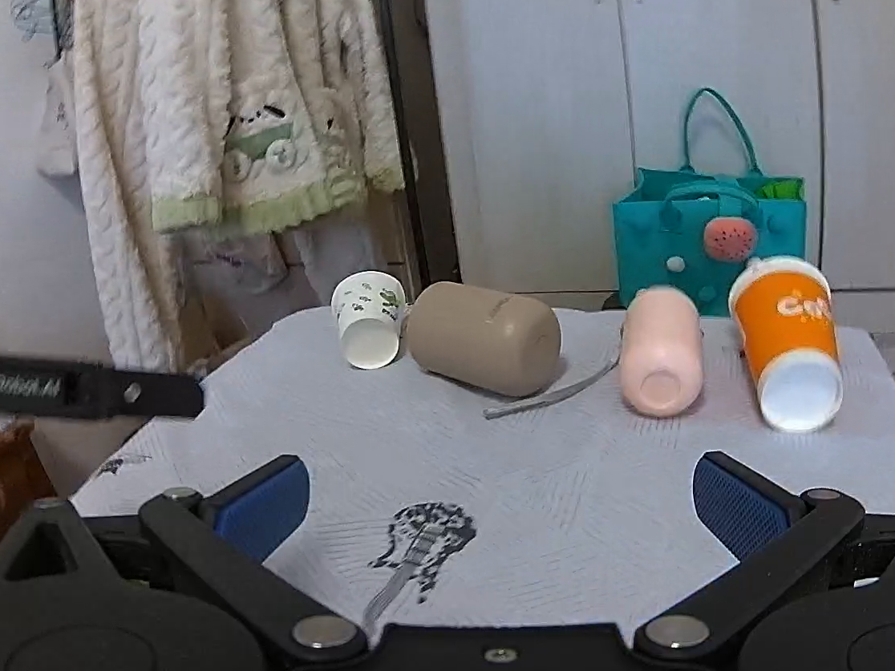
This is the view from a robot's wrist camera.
Operator: What's the pink cup at [660, 351]'s width?
Robot: 5.8 centimeters
Operator: Which sits closer to the camera, the fleece jacket or the orange paper cup at [792, 343], in this frame?
Robot: the orange paper cup
Operator: Now determine: the wardrobe or the tan cup at [485, 337], which is farther from the camera?
Robot: the wardrobe
Operator: How far does the camera sit from the pink cup at [660, 351]?
Robot: 39.3 centimeters
